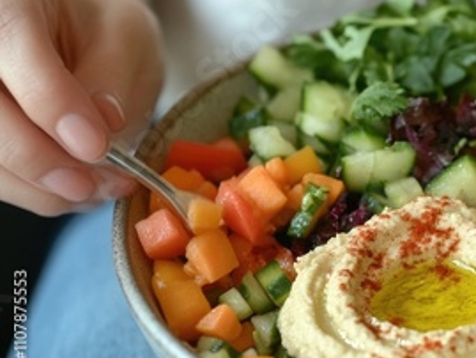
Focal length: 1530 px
the diced cucumber at pixel (377, 165) estimated length: 3cm
the diced carrot at pixel (179, 300) len: 3cm
the diced tomato at pixel (207, 158) real-world length: 3cm
the diced carrot at pixel (179, 300) z distance from camera: 49cm
